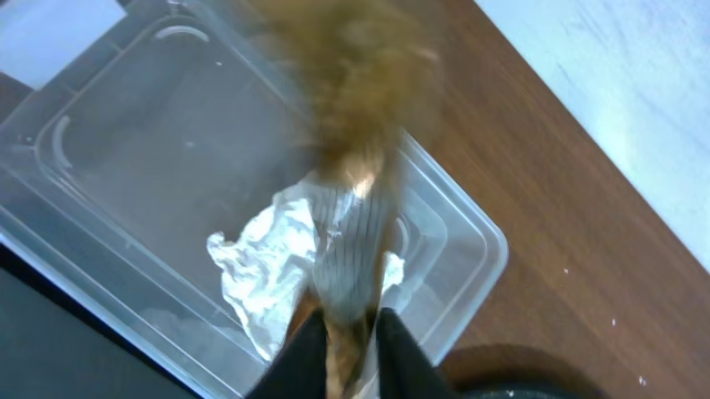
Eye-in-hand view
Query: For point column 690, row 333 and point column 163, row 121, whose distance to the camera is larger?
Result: point column 690, row 333
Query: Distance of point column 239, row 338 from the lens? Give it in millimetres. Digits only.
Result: 294
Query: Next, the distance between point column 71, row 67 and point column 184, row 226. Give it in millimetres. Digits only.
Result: 140
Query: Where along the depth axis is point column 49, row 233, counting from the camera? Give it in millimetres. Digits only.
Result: 268
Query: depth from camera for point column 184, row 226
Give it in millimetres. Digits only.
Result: 286
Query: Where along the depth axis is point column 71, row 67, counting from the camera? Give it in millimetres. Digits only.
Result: 259
